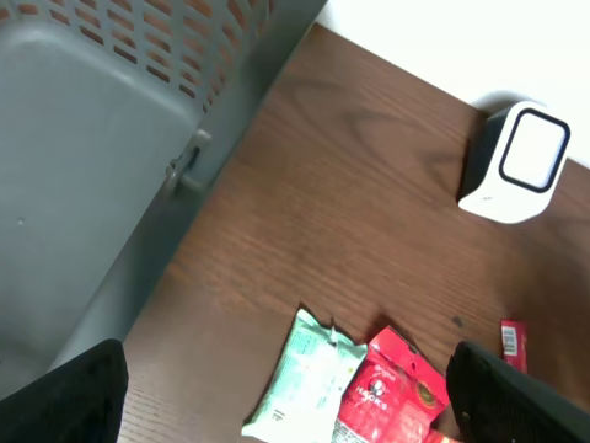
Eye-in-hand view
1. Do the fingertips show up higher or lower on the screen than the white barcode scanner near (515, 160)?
Lower
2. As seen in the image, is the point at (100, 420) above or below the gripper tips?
Below
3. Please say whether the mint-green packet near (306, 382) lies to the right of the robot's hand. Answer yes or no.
Yes
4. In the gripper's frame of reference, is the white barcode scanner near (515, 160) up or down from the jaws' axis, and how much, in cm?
6.2 centimetres down
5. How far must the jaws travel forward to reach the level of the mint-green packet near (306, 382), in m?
0.211 metres
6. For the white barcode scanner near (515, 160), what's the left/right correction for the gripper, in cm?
25.9 centimetres to the right
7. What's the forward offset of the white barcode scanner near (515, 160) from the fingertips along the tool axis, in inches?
14.2 inches
